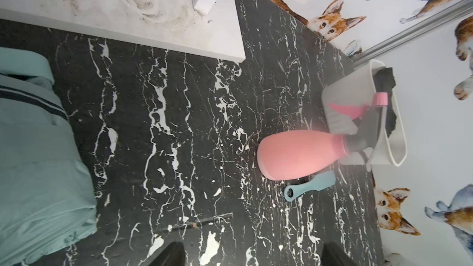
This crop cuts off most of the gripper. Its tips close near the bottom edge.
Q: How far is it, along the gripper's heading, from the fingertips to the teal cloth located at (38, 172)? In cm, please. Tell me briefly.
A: 5.4 cm ahead.
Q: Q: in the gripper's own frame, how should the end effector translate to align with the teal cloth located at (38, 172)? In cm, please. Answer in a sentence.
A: Adjust 16.2 cm to the left and 1.0 cm up.
